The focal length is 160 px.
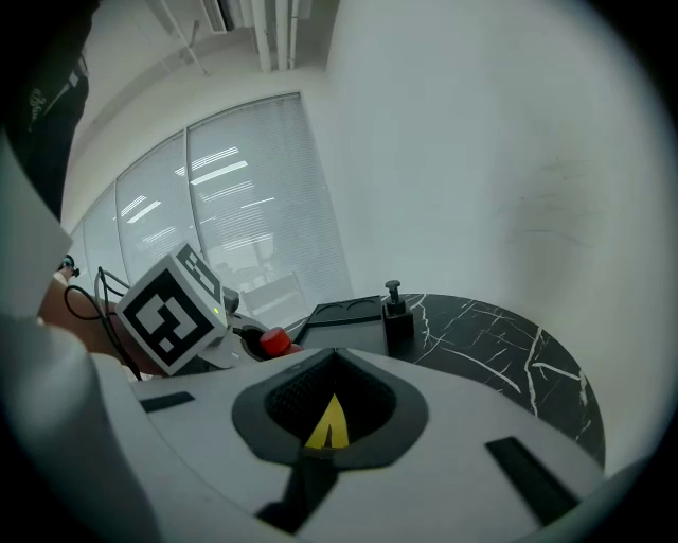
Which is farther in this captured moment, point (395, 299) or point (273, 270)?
point (273, 270)

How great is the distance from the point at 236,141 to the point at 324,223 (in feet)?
3.358

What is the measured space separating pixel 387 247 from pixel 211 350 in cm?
100.4

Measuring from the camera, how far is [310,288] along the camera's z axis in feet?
4.116

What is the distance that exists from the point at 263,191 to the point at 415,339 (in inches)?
50.98

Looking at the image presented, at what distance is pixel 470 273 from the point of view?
451mm

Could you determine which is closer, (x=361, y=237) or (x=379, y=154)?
(x=379, y=154)

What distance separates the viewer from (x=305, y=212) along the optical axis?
1.154 m

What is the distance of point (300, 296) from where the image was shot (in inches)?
39.11

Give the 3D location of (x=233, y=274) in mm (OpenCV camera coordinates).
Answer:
(-823, 40, 1136)

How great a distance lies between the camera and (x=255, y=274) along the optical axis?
1.165m

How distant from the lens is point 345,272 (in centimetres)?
127.6

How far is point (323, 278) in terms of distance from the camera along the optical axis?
125.7 centimetres

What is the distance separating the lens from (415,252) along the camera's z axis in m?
0.735

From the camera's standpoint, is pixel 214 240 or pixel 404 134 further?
pixel 214 240

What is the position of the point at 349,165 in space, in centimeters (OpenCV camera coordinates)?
(8.9, -80.4, 112.1)

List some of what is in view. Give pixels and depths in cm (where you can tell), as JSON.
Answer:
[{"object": "box", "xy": [329, 423]}, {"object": "small black pump dispenser", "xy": [394, 307], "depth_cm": 36.7}]

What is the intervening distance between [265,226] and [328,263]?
564mm
